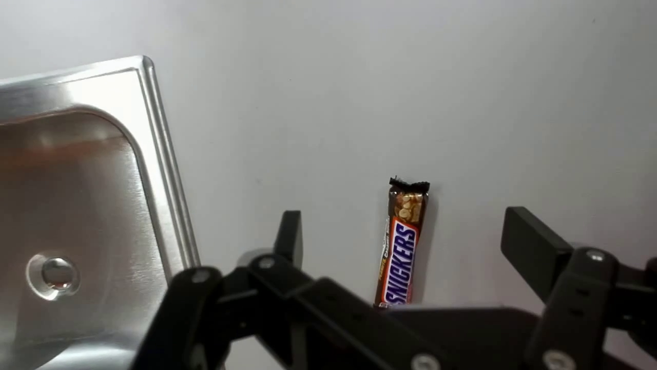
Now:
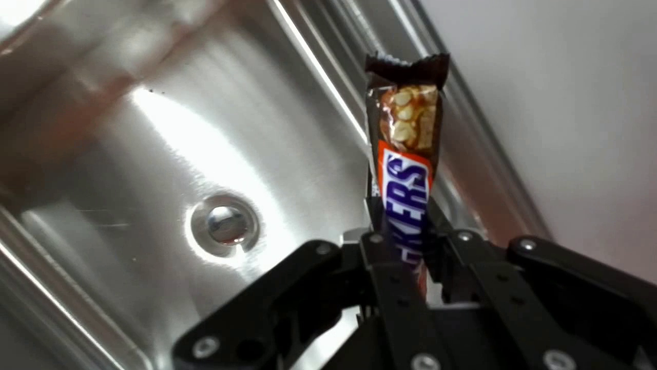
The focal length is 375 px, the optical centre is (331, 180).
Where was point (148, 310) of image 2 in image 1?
out of view
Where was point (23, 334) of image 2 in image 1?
out of view
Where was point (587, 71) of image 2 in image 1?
hidden
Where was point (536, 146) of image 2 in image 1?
hidden
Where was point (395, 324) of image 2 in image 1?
on the gripper
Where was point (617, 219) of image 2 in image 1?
out of view
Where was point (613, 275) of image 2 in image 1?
on the gripper
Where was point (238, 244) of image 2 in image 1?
[59, 293]
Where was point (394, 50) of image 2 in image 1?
hidden
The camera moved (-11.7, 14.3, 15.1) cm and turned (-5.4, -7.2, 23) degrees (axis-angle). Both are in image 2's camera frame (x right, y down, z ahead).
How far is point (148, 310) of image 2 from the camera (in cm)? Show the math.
Match in image 1: out of view, so can't triangulate
Depth ≈ 39.7 cm
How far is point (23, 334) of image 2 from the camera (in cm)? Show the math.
Match in image 1: out of view, so can't triangulate
Depth ≈ 35.7 cm
